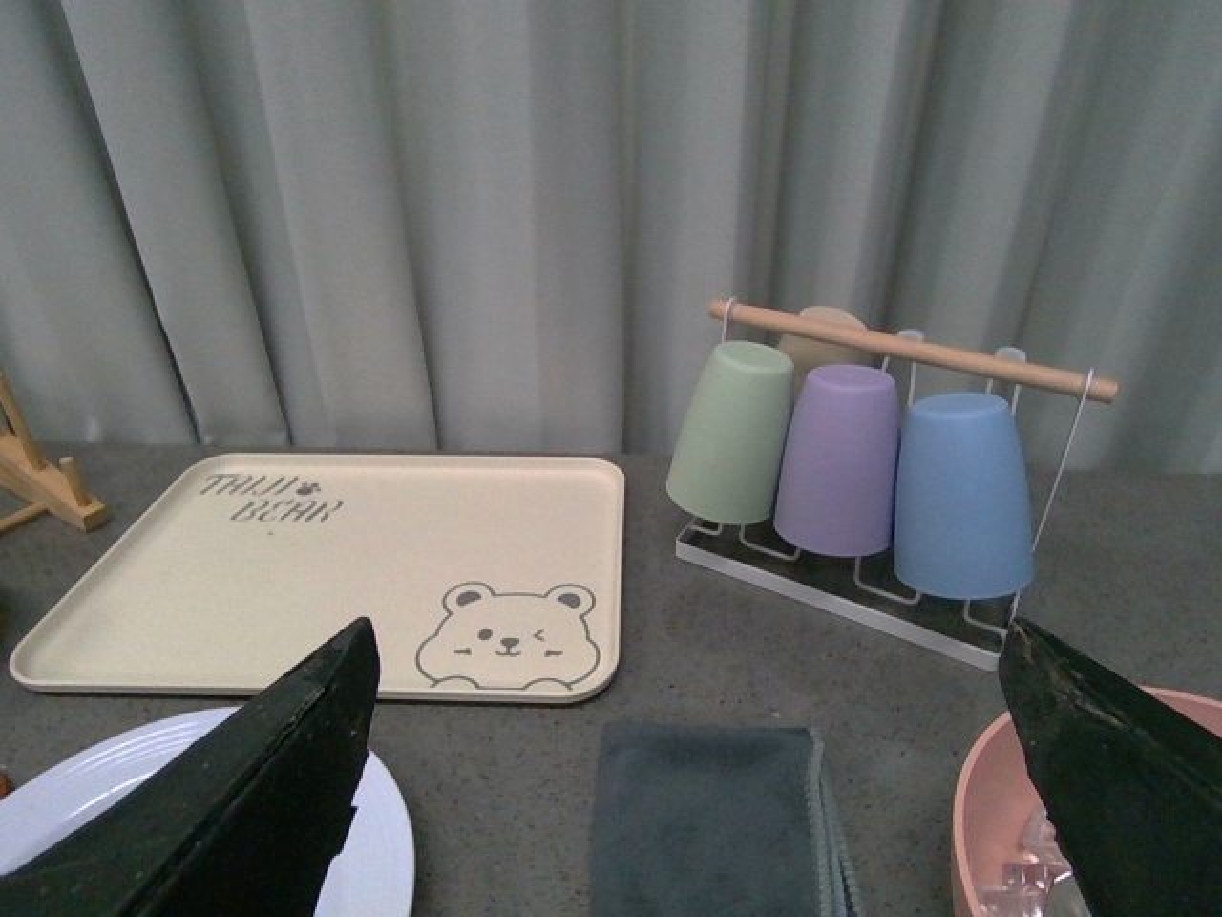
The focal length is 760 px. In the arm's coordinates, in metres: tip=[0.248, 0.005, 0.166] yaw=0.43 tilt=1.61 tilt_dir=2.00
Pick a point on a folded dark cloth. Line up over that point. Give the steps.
Folded dark cloth: pixel (707, 824)
Where the gripper would land: below the picture
Offset right in the picture ~ 0.033 m
Offset up in the picture ~ 0.173 m
Picture right, in the arm's axes = (cos(yaw), sin(yaw)) = (cos(0.43), sin(0.43)) = (0.909, 0.417)
Picture up, in the arm's axes = (-sin(yaw), cos(yaw)) = (-0.417, 0.909)
Move = offset right * picture right + offset up * picture up = 0.033 * (0.909, 0.417) + 0.173 * (-0.417, 0.909) = (-0.042, 0.171) m
Target = tip + move = (0.248, 0.005) + (-0.042, 0.171) = (0.206, 0.176) m
Distance to move = sqrt((-0.042)**2 + 0.171**2) = 0.176 m
Already lined up (within 0.02 m)? 0.176 >= 0.02, so no
